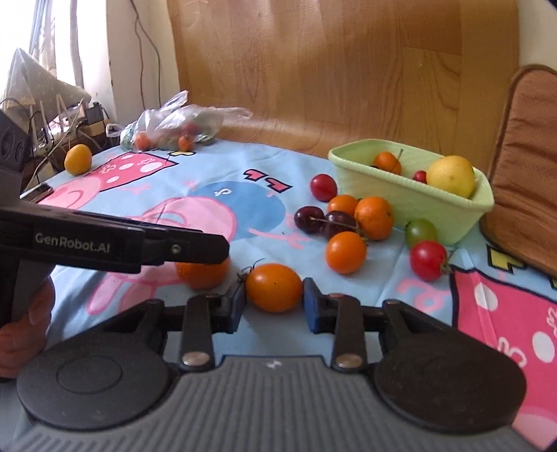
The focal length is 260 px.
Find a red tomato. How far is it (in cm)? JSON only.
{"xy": [428, 256], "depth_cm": 15.9}
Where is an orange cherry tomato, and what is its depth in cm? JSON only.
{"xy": [202, 276], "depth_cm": 16.2}
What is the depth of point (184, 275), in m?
0.164
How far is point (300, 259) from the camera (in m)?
0.197
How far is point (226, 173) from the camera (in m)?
0.350
